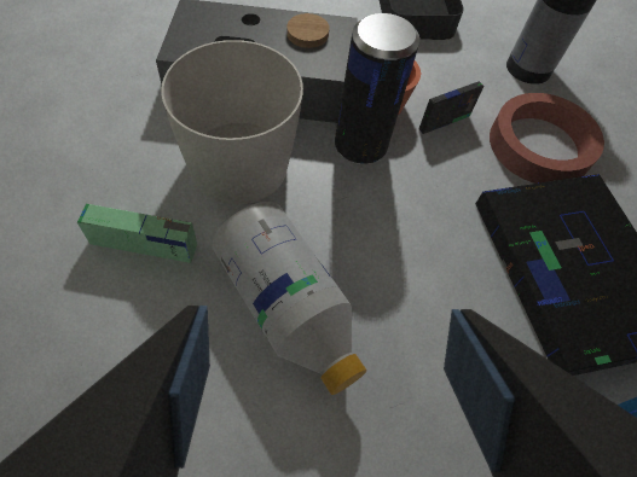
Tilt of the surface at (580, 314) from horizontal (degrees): 0
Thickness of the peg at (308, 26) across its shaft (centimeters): 4
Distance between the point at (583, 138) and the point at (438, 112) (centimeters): 15
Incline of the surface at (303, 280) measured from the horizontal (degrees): 9
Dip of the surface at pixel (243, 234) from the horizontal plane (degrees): 24
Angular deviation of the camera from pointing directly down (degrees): 31
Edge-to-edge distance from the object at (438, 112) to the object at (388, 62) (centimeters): 4
